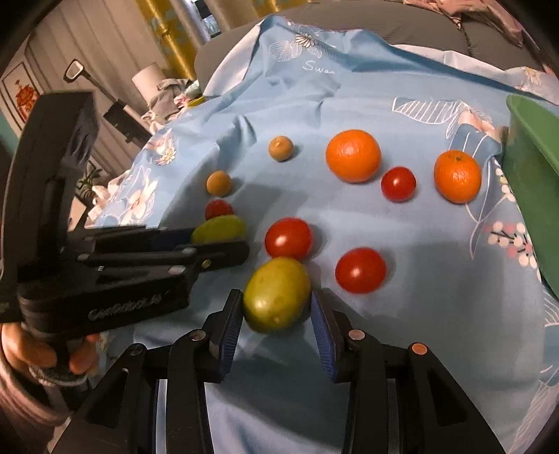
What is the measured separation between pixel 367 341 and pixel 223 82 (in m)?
0.65

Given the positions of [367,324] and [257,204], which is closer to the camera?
[367,324]

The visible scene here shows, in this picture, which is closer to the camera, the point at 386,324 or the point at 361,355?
the point at 361,355

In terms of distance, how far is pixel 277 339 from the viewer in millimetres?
117

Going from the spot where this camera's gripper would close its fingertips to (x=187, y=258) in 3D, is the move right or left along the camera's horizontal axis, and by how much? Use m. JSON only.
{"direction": "left", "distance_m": 0.046}

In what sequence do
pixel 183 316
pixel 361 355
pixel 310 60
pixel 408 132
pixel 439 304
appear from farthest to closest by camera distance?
pixel 310 60 → pixel 408 132 → pixel 183 316 → pixel 439 304 → pixel 361 355

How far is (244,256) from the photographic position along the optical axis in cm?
15.1

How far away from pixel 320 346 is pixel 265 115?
262 mm

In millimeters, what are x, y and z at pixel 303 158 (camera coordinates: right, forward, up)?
(26, 208, 83)

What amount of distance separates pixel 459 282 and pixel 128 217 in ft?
1.26

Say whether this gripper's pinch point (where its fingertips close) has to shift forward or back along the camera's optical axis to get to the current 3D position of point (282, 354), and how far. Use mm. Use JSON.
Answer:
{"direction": "back", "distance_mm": 19}

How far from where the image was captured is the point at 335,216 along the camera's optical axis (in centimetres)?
15.6

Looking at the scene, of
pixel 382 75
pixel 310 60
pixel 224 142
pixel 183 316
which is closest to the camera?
pixel 183 316

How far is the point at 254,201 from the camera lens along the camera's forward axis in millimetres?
195

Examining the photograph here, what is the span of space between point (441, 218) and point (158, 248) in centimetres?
20.9

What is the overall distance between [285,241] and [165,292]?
7.5cm

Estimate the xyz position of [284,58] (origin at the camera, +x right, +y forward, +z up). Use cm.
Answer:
(1.4, 36.7, 41.9)

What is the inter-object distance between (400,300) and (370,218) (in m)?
0.06

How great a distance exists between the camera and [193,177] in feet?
0.66

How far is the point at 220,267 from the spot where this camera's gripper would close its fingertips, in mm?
44

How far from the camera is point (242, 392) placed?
0.10m

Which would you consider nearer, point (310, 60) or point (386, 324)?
point (386, 324)

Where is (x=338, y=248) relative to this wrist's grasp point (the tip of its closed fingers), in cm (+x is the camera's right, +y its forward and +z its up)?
(3.9, 1.1, 3.0)

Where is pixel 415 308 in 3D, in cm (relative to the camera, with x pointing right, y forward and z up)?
(7.8, 10.0, -3.9)

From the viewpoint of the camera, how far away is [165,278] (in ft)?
0.24

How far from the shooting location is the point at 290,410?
0.09 meters

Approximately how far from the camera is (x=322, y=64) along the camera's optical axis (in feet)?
1.20
